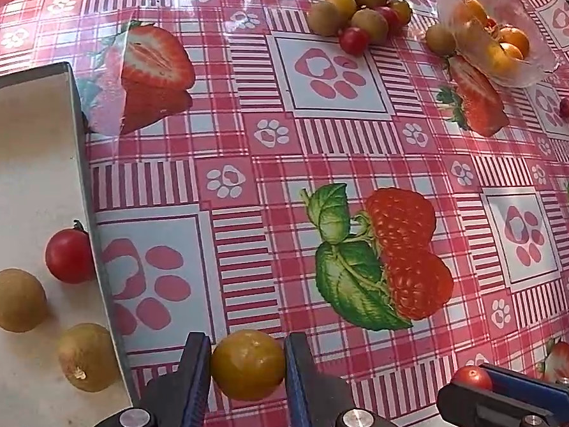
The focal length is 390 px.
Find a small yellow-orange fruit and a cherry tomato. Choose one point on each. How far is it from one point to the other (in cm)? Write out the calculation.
Small yellow-orange fruit: pixel (247, 369), depth ≈ 11.0 cm
Cherry tomato: pixel (70, 255), depth ≈ 14.9 cm
Gap in the image plane ≈ 7.9 cm
Depth gap = 14.9 - 11.0 = 3.9 cm
Total distance = √(gap in the image plane² + depth gap²) = √(7.9² + 3.9²) = 8.8 cm
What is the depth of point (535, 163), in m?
0.255
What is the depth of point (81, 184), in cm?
15.5
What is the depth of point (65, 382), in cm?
14.9
